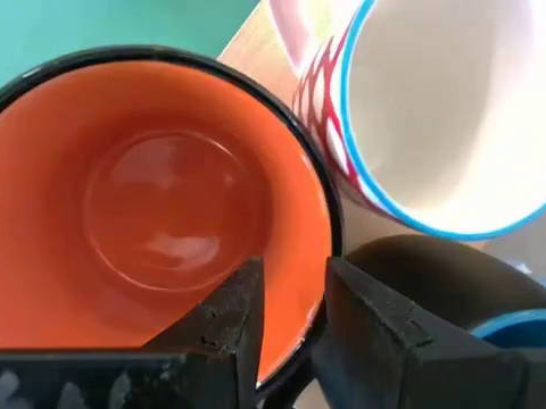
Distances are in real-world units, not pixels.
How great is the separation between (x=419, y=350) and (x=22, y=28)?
36.3cm

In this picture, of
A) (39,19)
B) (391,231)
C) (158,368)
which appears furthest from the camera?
(39,19)

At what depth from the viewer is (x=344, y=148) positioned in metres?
0.102

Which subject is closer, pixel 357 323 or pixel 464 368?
pixel 464 368

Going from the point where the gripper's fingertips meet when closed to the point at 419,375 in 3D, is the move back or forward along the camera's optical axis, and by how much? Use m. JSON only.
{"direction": "back", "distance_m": 0.054}

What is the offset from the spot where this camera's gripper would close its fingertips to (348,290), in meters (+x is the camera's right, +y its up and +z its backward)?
(0.010, 0.001, 0.025)

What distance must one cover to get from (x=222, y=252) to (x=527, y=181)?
12.9 cm

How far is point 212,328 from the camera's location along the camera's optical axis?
6.3 cm

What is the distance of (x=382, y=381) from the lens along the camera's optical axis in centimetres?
6.9

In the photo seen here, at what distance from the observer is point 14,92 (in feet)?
0.316

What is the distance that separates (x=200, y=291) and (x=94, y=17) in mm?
257

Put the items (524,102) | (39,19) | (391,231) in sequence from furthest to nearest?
(39,19) > (391,231) > (524,102)

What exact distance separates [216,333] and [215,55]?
0.306 meters

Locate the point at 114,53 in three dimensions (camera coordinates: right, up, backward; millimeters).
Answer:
(-43, 41, -98)

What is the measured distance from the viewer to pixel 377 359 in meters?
0.070

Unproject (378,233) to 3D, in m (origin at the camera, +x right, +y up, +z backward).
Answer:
(0.063, -0.017, -0.221)

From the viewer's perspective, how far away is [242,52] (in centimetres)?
18.6

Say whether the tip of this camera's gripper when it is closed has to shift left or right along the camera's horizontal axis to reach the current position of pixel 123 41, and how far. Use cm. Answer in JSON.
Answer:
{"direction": "left", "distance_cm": 13.3}

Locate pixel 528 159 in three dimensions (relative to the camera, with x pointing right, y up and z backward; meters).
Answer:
(0.086, 0.015, -0.125)

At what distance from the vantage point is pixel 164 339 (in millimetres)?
60

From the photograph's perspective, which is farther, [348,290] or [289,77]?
[289,77]

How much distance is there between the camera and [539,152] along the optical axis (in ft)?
0.405

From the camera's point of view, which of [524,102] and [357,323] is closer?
[357,323]

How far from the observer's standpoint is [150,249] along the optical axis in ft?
0.581

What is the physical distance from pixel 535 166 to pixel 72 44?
0.330 m

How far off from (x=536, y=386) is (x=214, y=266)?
0.158 m

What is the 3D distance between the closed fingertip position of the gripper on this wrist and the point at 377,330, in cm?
4.1
